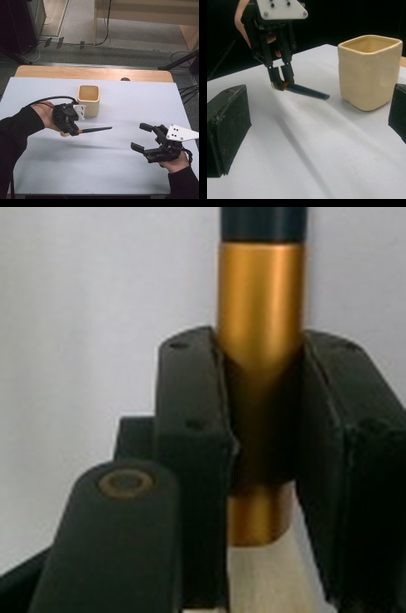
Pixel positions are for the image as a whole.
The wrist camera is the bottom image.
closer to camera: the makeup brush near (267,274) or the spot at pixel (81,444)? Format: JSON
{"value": "makeup brush near (267,274)"}
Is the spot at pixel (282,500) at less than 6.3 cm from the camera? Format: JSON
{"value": false}
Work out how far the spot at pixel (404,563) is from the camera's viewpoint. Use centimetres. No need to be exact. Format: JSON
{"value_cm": 7}
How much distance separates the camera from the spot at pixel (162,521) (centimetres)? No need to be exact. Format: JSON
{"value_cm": 7}
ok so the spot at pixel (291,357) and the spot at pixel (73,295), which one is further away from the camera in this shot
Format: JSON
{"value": "spot at pixel (73,295)"}
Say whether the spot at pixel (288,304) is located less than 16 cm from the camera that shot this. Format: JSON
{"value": true}
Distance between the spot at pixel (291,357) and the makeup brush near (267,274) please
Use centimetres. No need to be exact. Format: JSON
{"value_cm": 1}
